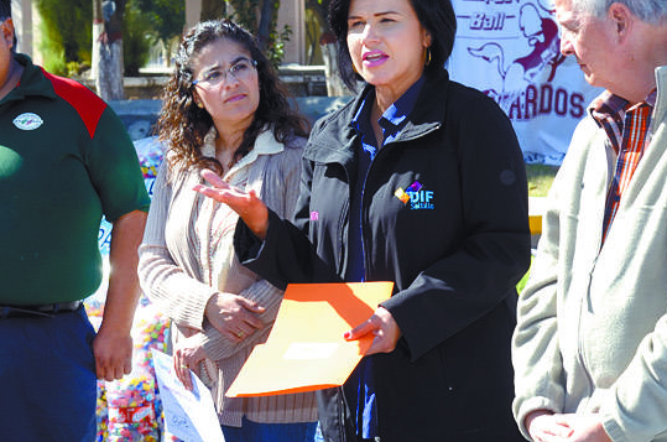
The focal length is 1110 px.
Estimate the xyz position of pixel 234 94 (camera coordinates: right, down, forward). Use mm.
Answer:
(-277, -353, 3098)

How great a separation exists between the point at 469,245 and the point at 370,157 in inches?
13.0

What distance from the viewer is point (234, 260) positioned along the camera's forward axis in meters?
3.02

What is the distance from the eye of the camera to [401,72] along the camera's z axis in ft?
8.60

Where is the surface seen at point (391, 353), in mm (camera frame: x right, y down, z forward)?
(131, 297, 2486)

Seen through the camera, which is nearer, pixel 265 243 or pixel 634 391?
pixel 634 391

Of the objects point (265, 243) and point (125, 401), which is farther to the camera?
point (125, 401)

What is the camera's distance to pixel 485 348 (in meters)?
2.54

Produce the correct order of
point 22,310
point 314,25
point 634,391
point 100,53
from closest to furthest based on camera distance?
point 634,391 → point 22,310 → point 100,53 → point 314,25

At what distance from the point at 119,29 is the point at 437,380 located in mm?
13130

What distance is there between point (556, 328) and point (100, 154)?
147 centimetres

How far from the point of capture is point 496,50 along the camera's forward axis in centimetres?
960

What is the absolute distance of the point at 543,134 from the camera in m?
9.73

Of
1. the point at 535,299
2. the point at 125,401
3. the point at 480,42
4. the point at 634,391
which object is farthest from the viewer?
the point at 480,42

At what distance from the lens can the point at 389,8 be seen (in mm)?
2613

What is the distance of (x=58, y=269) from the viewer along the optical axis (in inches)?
121

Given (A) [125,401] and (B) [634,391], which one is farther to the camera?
(A) [125,401]

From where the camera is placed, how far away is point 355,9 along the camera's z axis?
2652mm

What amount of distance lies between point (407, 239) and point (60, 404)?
3.91 feet

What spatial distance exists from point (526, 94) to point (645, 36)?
25.6ft

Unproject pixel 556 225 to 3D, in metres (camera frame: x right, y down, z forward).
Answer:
(0.47, 0.01, 2.36)

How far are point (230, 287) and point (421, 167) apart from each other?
776 mm

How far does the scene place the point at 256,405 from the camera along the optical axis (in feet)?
9.70
